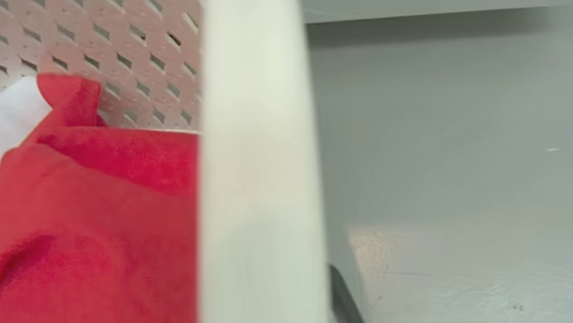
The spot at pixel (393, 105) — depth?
approximately 21.5 centimeters

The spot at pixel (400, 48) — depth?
approximately 22.1 centimeters

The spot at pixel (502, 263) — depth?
approximately 18.4 centimeters

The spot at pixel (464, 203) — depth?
approximately 19.5 centimeters

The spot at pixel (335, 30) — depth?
approximately 23.1 centimeters

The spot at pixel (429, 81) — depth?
approximately 21.4 centimeters

